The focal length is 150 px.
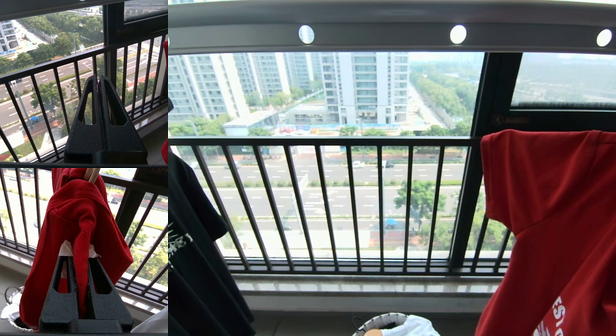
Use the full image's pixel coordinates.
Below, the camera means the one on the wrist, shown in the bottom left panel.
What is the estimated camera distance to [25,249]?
137.2 centimetres

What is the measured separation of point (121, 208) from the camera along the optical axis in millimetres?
769

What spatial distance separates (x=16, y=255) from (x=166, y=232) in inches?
47.17

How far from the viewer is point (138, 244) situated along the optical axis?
0.883 meters

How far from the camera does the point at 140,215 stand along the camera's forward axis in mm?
789

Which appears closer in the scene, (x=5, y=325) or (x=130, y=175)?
(x=130, y=175)

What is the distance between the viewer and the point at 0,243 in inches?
56.70

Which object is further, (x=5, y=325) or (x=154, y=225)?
(x=5, y=325)

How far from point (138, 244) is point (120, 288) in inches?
13.93

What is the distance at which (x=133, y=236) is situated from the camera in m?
0.852

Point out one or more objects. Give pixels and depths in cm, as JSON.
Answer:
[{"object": "laundry basket", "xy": [14, 308], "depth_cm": 94.5}]

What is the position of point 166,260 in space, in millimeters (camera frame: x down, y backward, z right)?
(47, -889, 439)

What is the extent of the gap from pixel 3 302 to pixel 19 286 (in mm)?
190

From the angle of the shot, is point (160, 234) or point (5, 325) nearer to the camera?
point (160, 234)

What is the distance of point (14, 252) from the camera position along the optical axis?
4.587 feet

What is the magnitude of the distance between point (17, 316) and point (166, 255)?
939 mm

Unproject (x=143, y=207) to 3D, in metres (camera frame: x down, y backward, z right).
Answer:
(-0.212, -0.762, 0.271)

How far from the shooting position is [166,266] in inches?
34.97
